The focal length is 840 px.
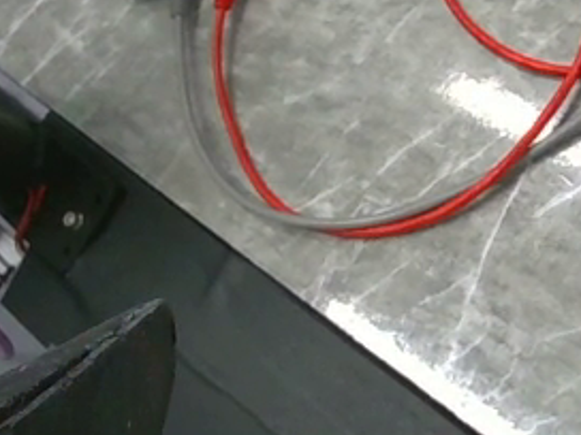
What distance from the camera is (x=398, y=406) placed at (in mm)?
419

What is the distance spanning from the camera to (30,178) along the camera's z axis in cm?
60.9

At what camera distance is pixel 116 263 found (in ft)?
1.847

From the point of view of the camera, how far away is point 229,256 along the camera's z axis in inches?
20.09

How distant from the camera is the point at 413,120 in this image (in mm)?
462

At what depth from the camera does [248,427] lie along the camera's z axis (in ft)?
1.529

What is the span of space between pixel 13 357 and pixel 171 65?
0.737ft

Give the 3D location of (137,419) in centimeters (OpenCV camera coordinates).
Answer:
(-2.3, 3.1, 13.5)

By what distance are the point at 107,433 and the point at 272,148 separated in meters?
0.400

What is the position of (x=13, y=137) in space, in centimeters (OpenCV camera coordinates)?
(-18.3, -5.4, 59.6)

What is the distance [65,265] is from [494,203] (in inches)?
11.95

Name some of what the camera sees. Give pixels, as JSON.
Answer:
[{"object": "grey cable", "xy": [180, 1]}]

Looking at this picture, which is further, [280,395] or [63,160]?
[63,160]

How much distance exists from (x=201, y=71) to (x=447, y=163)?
20.3 centimetres

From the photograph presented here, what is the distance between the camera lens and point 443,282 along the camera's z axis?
0.424m

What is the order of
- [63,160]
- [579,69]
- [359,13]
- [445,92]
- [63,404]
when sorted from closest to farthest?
1. [63,404]
2. [579,69]
3. [445,92]
4. [359,13]
5. [63,160]

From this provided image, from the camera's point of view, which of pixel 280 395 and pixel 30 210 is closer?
pixel 280 395

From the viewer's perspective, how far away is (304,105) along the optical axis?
51.1 centimetres
